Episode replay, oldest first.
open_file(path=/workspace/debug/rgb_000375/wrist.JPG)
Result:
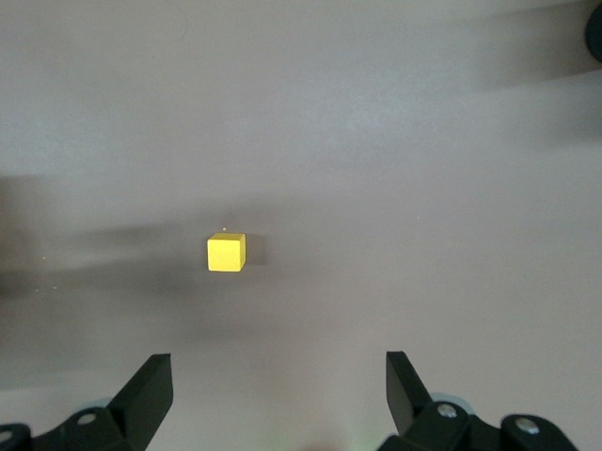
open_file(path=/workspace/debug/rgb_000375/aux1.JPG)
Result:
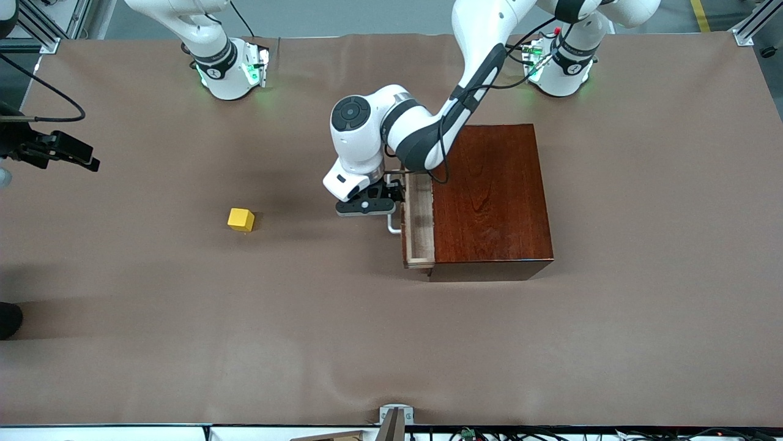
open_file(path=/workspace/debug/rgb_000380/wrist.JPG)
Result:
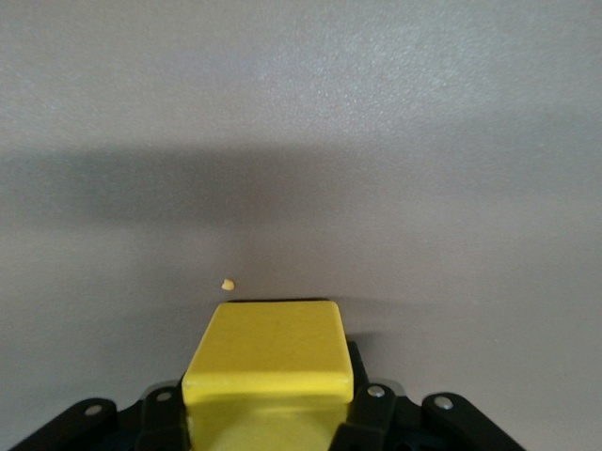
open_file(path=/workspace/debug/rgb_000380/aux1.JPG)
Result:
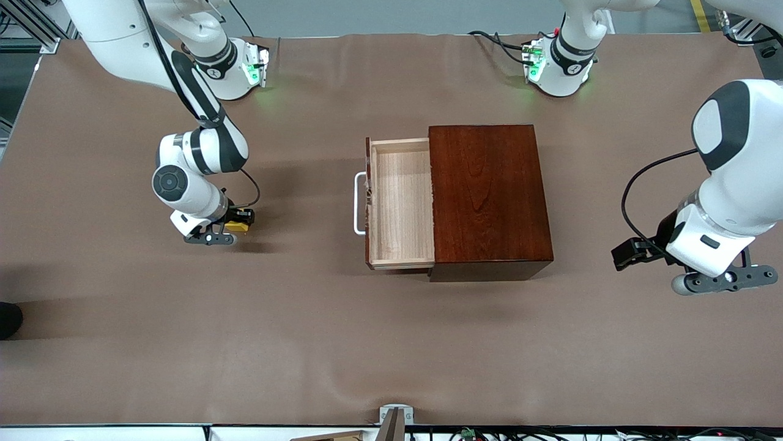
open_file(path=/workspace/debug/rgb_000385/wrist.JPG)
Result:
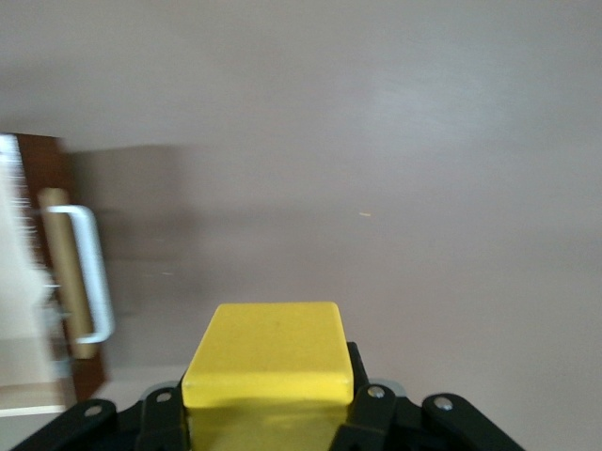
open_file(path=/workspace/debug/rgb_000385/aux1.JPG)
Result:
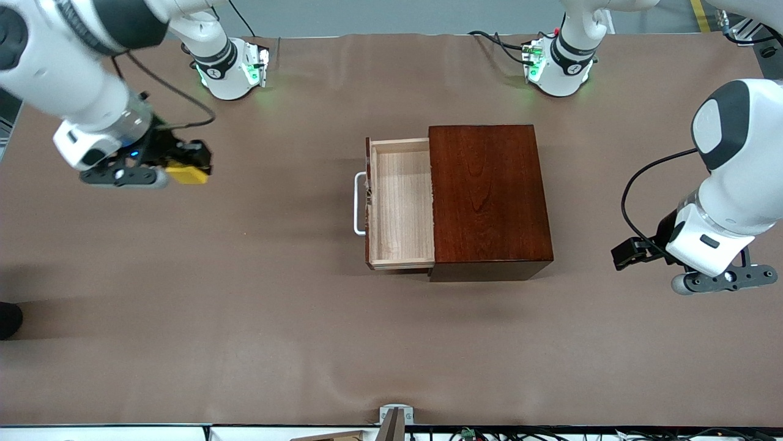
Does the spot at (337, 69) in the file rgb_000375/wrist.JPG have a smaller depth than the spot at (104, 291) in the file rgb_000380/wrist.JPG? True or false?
false
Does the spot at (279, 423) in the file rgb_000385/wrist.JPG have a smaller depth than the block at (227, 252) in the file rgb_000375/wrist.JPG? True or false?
true
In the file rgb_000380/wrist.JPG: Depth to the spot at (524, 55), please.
0.12 meters
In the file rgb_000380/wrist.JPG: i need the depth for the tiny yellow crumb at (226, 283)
0.14 meters
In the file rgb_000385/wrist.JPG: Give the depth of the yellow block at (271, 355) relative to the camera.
0.12 meters
